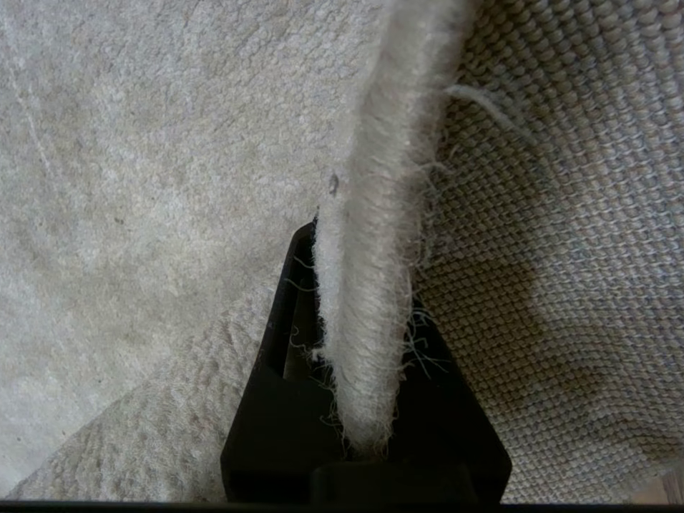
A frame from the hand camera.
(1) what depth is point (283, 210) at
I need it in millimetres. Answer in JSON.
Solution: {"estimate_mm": 222}
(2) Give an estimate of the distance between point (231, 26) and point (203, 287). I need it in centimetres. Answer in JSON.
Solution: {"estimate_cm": 14.0}
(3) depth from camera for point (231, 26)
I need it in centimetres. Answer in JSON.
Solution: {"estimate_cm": 19.3}
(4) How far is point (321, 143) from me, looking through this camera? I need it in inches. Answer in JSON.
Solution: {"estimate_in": 7.8}
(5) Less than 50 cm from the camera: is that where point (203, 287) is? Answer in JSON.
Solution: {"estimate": true}
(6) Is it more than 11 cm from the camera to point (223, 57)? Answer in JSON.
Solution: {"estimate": true}
